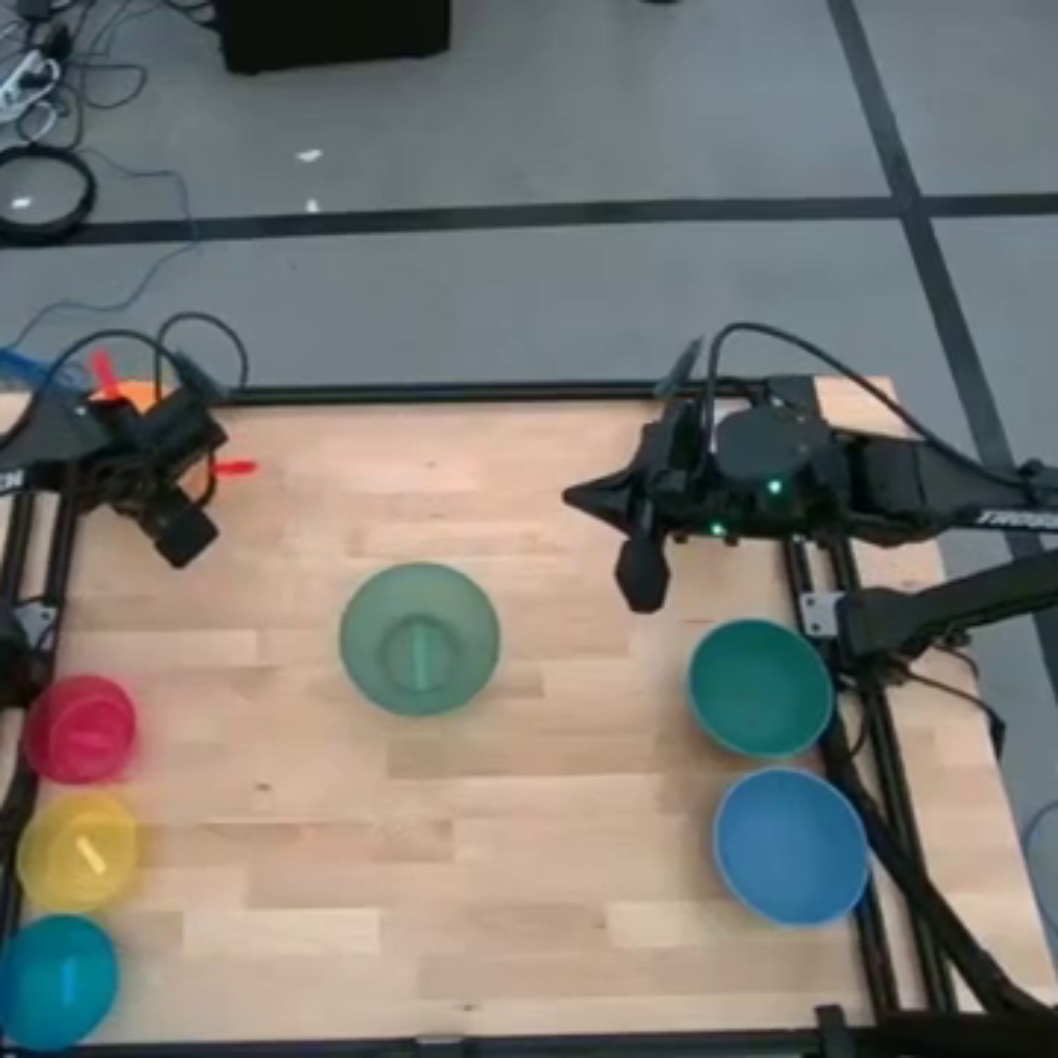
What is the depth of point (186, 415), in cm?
85.4
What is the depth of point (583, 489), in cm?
80.1
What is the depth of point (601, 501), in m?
0.781
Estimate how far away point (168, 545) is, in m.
0.959
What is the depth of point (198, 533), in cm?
96.3
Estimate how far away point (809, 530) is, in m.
0.698
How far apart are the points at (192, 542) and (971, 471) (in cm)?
69.6
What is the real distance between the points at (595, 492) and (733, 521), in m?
0.120
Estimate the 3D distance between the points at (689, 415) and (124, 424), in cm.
49.3
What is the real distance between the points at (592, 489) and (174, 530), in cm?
43.1
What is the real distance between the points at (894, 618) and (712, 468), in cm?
31.2
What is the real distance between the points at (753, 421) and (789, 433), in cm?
2.5
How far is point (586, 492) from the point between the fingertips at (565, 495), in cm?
2.4
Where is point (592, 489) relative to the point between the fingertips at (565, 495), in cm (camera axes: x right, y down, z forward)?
2.0, -0.4, -1.8
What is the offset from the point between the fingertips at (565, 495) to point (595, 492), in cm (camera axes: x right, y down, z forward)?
2.1, -0.2, -2.5
